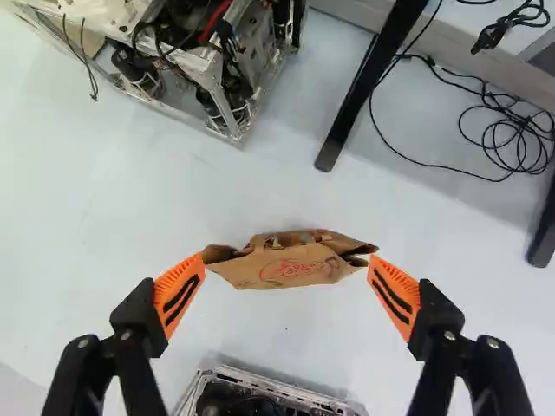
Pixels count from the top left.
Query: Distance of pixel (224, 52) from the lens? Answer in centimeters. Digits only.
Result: 37.7
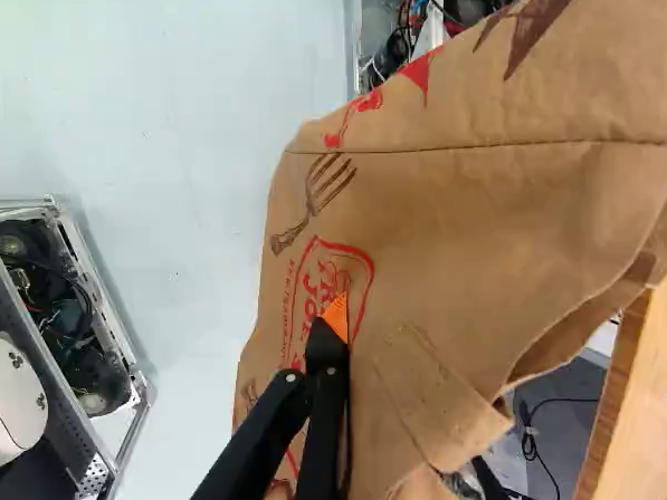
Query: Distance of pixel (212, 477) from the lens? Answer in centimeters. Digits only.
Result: 8.4
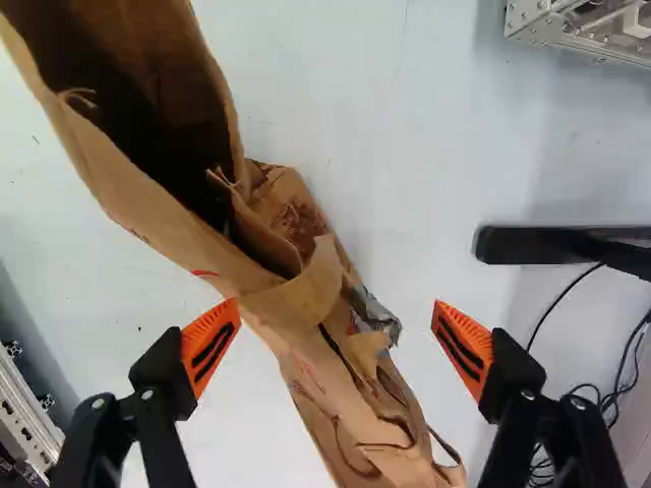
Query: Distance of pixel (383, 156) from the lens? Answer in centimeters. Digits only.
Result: 36.3
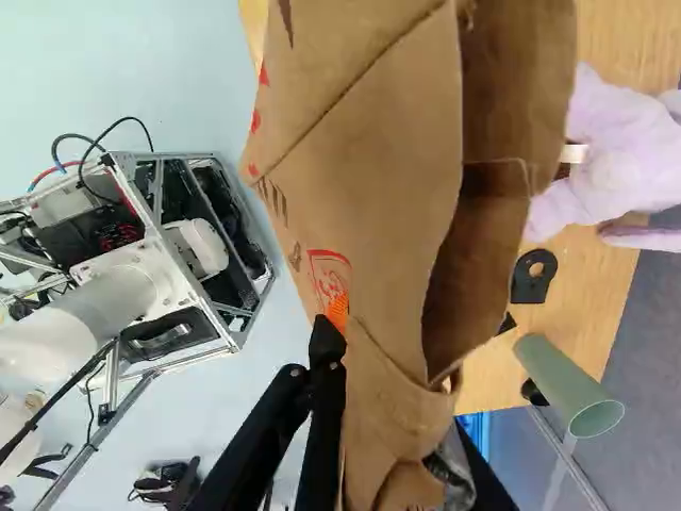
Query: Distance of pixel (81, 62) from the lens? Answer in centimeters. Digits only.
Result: 84.4
